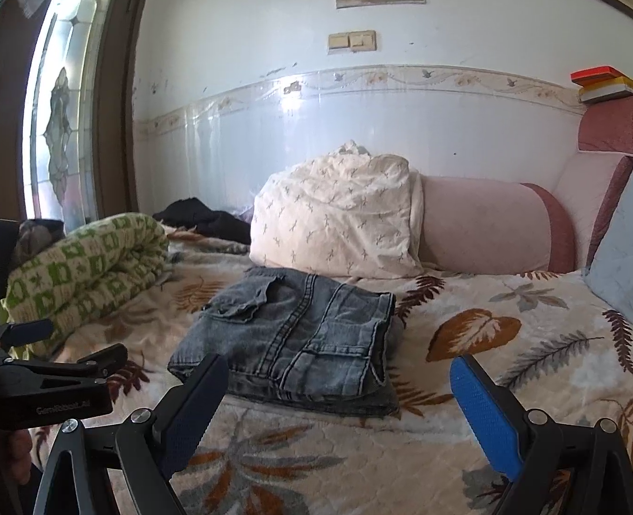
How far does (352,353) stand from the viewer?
0.784 feet

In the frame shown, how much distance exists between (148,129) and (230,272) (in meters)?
1.046

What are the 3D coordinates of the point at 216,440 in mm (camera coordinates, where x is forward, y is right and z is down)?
(206, -92, 159)

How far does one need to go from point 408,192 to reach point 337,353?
1.573 ft

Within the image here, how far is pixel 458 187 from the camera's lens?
63.9cm

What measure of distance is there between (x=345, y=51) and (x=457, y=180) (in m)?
0.588

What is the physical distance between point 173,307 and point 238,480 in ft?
1.160

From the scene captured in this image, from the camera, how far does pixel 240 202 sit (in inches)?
42.52

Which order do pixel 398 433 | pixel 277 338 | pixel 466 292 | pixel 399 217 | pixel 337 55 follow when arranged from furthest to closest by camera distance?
pixel 337 55, pixel 399 217, pixel 466 292, pixel 277 338, pixel 398 433

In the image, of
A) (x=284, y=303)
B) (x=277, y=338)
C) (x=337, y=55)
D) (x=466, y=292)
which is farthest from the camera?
(x=337, y=55)

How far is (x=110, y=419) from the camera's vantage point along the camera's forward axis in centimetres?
20.7

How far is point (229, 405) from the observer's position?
9.89 inches

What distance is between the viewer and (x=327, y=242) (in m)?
0.575

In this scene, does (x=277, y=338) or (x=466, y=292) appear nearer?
(x=277, y=338)

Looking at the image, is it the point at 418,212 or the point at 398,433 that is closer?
the point at 398,433

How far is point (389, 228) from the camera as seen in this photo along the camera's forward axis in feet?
1.854

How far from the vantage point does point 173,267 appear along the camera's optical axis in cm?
65.5

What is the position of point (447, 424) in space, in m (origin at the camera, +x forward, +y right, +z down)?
(0.207, 0.116, 0.149)

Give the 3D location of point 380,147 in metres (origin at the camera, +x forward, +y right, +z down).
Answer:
(0.865, 0.199, -0.356)

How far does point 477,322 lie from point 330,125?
777 mm

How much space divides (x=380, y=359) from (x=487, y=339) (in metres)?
0.196

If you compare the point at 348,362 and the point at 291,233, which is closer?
the point at 348,362

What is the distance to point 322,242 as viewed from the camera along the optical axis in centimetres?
57.7
